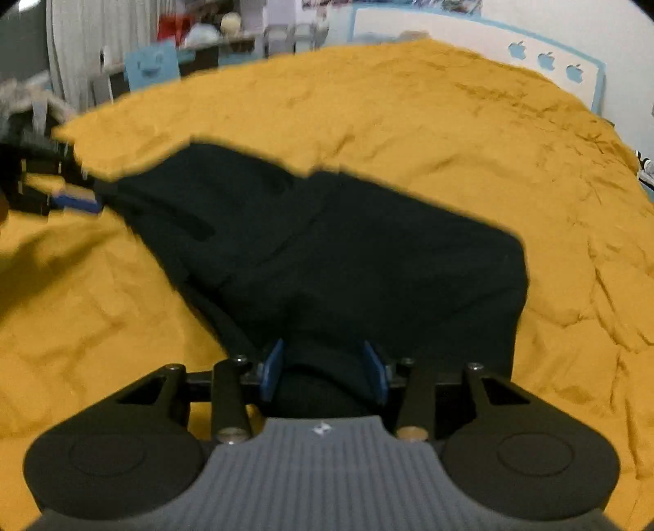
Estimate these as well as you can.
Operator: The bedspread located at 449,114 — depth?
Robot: Approximately 55.9 centimeters.
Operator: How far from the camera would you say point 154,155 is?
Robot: I'd estimate 38.8 centimeters.
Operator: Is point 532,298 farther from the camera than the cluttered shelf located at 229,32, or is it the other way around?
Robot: The farther one is the cluttered shelf located at 229,32.
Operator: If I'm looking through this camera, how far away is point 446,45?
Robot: Point 446,45 sits about 97.3 centimeters away.
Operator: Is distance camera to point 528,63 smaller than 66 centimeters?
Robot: Nope
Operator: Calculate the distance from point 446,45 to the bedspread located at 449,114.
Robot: Straight line: 81.8 centimeters.
